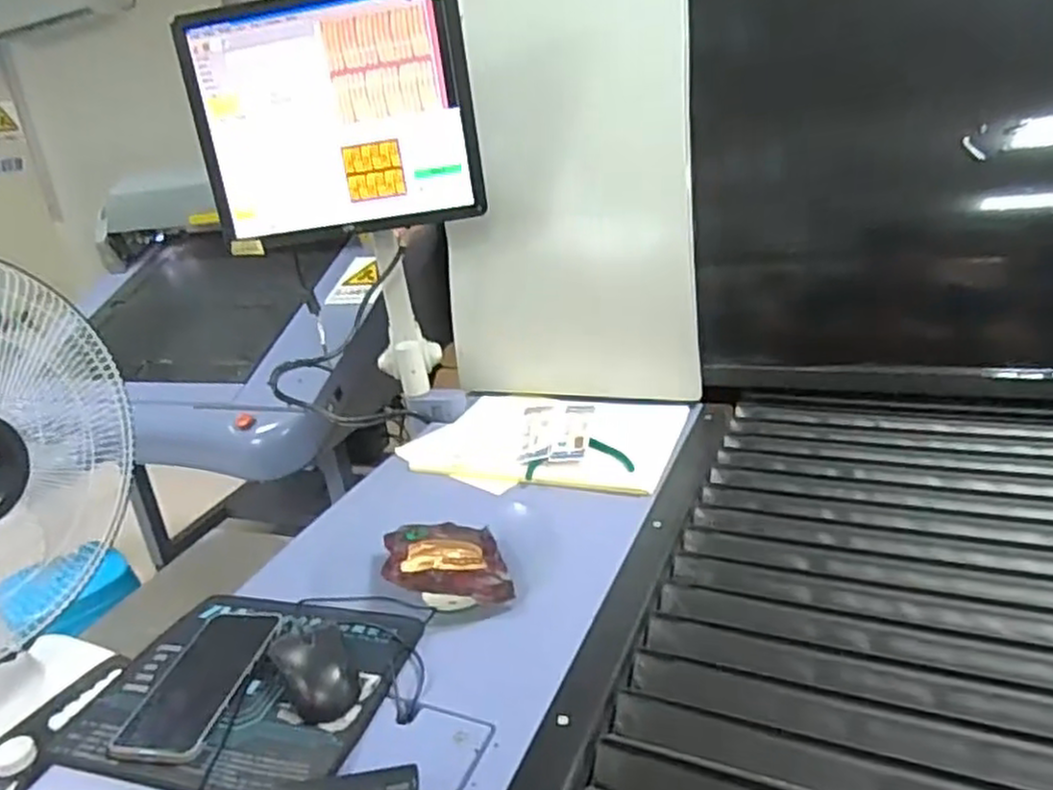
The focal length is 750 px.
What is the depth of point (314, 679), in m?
0.598
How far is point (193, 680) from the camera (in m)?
0.628
